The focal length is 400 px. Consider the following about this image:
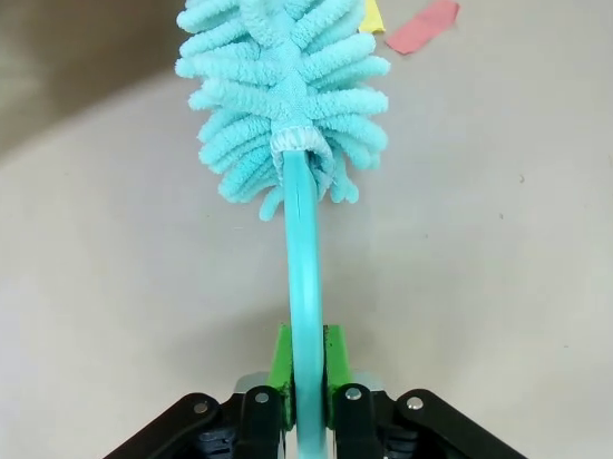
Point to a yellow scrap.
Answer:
(368, 6)

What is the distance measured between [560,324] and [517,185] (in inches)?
3.71

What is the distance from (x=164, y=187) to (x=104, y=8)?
5.13 inches

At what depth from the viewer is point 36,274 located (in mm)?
216

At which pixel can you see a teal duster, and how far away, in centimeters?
(303,280), 11.7 centimeters

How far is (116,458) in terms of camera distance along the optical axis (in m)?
0.08

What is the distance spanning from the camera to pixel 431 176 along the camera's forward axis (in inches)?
8.38

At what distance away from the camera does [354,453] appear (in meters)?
0.08

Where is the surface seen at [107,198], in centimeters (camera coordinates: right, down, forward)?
(-11.6, -1.8, 21.4)

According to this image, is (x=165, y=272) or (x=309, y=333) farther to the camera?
(x=165, y=272)

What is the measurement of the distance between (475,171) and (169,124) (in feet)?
0.57

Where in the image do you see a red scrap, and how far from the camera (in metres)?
(422,25), 0.208 metres

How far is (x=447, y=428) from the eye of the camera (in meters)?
0.09

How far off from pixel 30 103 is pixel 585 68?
14.57 inches

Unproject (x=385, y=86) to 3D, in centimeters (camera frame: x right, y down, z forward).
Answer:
(4.4, -7.9, 21.0)

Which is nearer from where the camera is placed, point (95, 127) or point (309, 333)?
point (309, 333)

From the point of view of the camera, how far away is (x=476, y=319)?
0.711 feet

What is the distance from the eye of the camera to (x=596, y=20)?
8.10 inches

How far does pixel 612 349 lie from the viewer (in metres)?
0.22
